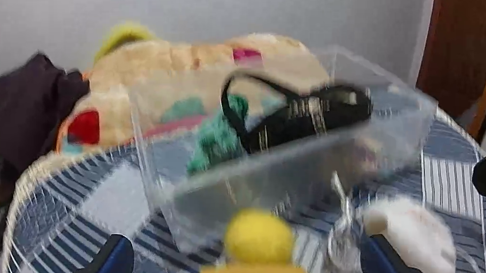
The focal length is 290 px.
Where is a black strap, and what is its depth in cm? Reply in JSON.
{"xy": [309, 116], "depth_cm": 20.5}
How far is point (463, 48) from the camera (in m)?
1.60
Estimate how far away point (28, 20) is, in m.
1.06
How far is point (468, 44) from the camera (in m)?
1.55
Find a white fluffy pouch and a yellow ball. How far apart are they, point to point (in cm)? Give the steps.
White fluffy pouch: at (415, 240), depth ≈ 13.6 cm
Yellow ball: at (259, 236), depth ≈ 17.8 cm
Difference across the image ≈ 8.4 cm
Depth difference = 17.8 − 13.6 = 4.2 cm
Distance = √(difference across the image² + depth difference²) = √(8.4² + 4.2²) = 9.4 cm
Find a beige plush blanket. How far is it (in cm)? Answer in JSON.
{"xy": [199, 73], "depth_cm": 29.7}
